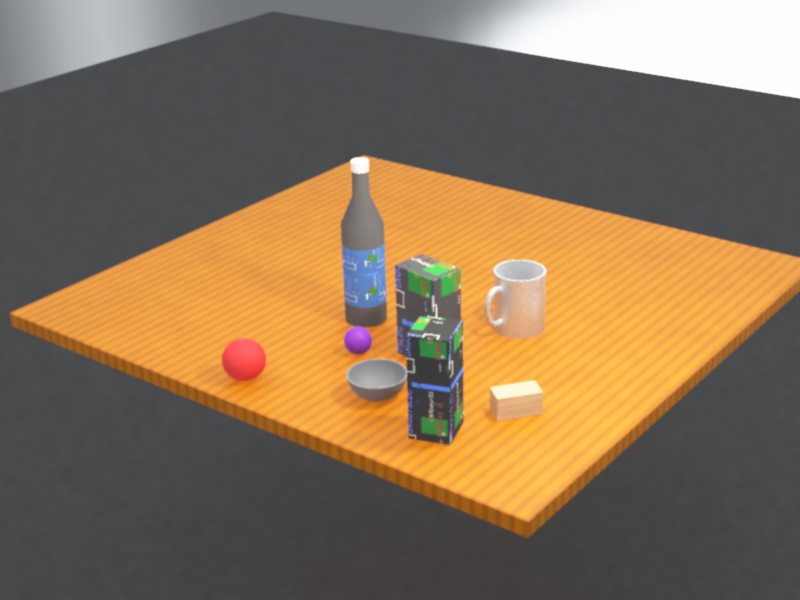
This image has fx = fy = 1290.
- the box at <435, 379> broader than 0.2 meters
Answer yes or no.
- no
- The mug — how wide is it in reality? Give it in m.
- 0.1 meters
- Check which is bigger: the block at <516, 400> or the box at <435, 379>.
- the box
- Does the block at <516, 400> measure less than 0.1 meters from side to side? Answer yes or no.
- yes
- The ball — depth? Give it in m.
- 2.2 meters
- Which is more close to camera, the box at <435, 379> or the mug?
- the box
